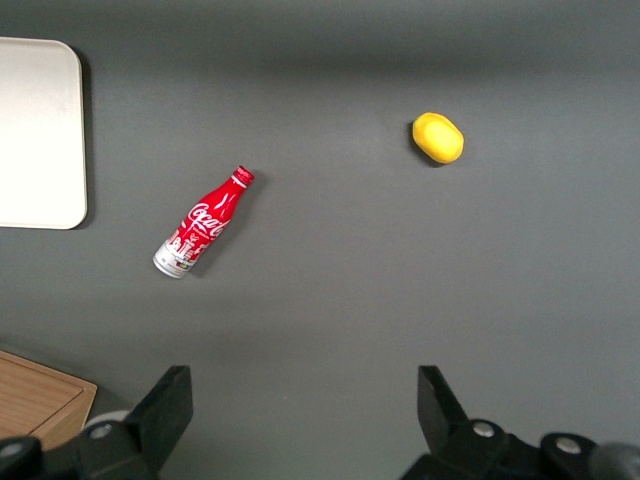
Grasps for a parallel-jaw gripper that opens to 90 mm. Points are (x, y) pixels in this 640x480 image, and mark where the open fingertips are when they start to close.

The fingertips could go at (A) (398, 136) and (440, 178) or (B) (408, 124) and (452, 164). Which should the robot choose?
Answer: B

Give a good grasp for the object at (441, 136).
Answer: [[418, 157], [452, 121]]

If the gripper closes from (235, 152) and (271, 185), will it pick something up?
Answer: No

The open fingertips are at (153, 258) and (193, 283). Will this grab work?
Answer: No

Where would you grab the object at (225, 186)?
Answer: [[189, 204], [227, 236]]

